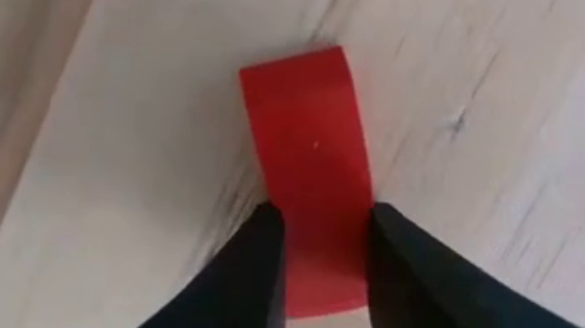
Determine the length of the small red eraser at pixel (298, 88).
4.6 centimeters
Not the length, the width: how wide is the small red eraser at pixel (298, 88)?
1.7 centimeters
